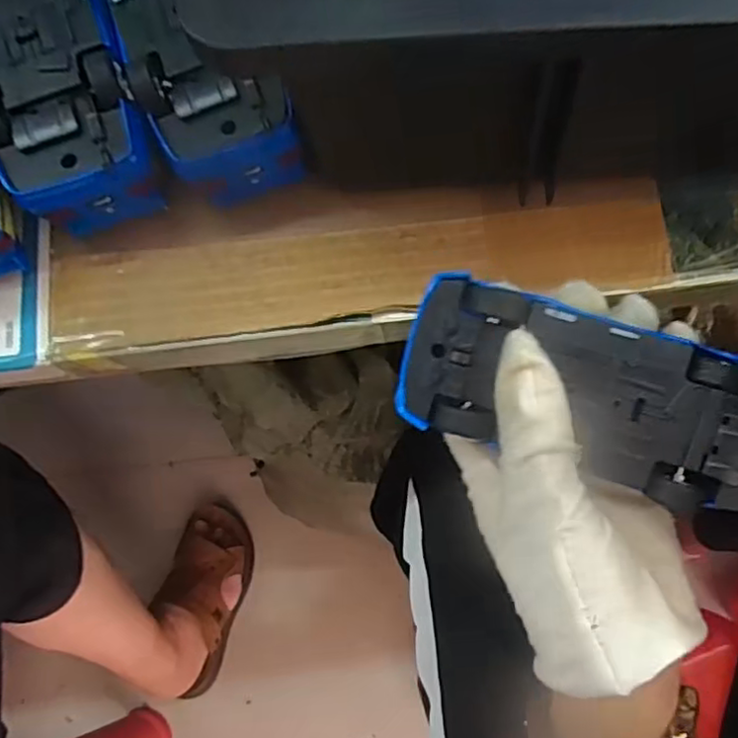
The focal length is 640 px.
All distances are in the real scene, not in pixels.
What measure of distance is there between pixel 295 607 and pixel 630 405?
2.661ft

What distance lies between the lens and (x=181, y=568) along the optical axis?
0.870 meters

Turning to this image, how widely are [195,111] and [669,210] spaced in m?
0.176

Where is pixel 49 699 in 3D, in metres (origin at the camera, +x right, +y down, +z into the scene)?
(-0.450, 0.481, 0.934)

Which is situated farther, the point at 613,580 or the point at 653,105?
the point at 653,105

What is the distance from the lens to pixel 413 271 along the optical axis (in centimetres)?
25.4

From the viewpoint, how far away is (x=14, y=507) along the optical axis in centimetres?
56.4

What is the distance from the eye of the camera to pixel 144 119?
246 millimetres

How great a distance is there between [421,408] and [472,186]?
96 mm

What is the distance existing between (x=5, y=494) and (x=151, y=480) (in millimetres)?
433

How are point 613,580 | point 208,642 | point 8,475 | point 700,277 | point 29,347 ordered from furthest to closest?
1. point 208,642
2. point 8,475
3. point 29,347
4. point 700,277
5. point 613,580

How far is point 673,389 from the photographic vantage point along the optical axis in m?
0.195

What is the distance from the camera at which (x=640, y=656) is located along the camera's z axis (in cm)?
17.8

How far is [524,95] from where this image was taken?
0.778ft

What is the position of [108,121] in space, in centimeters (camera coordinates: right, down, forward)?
(-8.5, -8.0, 24.7)

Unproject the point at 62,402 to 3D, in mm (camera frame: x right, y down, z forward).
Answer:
(-381, 54, 888)

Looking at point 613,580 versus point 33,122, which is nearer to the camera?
point 613,580

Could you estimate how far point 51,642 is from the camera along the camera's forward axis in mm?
633

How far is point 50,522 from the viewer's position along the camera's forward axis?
1.973ft

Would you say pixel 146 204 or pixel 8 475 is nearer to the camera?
pixel 146 204

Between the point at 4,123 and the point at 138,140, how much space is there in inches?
1.68

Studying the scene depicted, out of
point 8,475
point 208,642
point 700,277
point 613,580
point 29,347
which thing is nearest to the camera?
point 613,580
